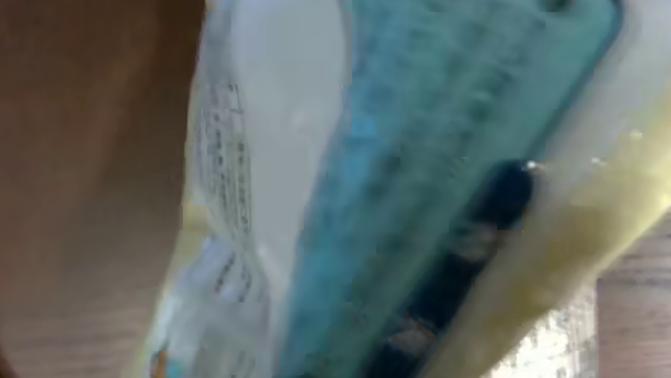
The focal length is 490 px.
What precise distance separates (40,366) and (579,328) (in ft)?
0.98

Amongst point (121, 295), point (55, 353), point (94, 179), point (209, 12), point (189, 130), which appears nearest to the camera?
point (209, 12)

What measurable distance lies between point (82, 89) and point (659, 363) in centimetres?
25.7

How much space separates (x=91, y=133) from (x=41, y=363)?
16.6cm

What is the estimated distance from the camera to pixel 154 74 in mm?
198

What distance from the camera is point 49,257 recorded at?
0.26m

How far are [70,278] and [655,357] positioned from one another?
0.27m

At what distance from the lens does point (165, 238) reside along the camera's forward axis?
22.9 cm

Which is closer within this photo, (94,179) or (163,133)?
(163,133)

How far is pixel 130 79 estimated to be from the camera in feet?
0.66

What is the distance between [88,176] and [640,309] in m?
0.24

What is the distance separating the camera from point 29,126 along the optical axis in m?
0.23

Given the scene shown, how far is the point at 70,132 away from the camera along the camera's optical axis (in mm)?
222

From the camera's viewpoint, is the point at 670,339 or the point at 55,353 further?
the point at 55,353

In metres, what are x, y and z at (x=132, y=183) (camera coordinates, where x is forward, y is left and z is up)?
(0.223, 0.091, 0.002)

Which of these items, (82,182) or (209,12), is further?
(82,182)

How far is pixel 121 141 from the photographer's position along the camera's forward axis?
215mm

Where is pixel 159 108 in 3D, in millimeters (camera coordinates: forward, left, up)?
(203, 72, 33)

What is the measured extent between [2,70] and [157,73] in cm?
8.1

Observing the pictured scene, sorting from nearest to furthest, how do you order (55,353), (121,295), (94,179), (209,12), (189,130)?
(209,12) → (189,130) → (94,179) → (121,295) → (55,353)

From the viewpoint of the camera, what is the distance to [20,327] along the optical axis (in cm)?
29.0

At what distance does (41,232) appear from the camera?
253 millimetres

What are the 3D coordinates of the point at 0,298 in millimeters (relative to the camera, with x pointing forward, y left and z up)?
(285, 192, -63)
